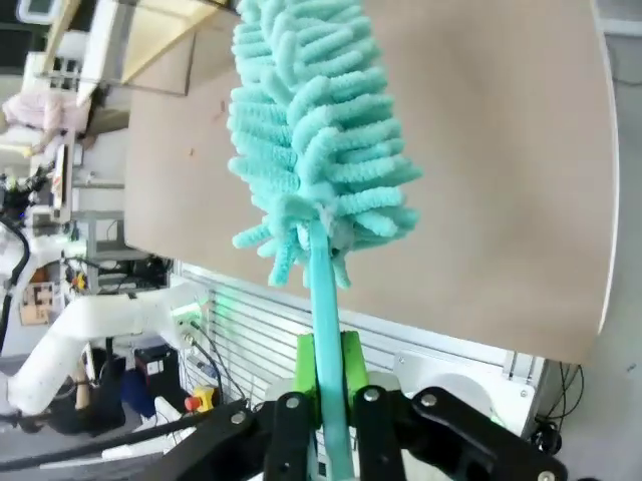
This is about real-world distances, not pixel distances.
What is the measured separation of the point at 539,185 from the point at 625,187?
888mm

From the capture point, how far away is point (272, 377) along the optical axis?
2.680ft

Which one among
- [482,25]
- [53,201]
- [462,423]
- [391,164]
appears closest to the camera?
[462,423]

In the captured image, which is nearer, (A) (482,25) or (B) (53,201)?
(A) (482,25)

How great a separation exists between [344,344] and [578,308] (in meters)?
0.29

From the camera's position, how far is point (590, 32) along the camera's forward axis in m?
0.25

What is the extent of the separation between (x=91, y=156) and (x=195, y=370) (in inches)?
190.20

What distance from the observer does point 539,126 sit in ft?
0.99

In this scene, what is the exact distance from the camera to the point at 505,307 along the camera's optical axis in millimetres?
343

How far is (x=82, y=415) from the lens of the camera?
85.07 inches

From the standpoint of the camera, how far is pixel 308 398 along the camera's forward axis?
0.12 meters

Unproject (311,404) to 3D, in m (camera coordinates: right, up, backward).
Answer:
(-0.003, -0.054, -0.115)

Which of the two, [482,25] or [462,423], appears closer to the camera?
[462,423]

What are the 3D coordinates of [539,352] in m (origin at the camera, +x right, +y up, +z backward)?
(0.228, -0.111, -0.319)

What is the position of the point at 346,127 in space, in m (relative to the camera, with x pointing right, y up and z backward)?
(0.012, 0.055, -0.160)

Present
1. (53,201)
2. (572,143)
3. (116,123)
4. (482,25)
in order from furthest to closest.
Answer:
1. (116,123)
2. (53,201)
3. (482,25)
4. (572,143)

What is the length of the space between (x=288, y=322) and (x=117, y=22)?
1723 mm

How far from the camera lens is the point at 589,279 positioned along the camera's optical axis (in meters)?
0.28

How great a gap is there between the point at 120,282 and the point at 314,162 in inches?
102.01

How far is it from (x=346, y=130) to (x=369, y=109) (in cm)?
1.6

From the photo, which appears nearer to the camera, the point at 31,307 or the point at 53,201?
the point at 53,201

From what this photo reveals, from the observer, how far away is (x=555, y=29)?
0.889 feet

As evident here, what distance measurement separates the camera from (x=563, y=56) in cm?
27.2
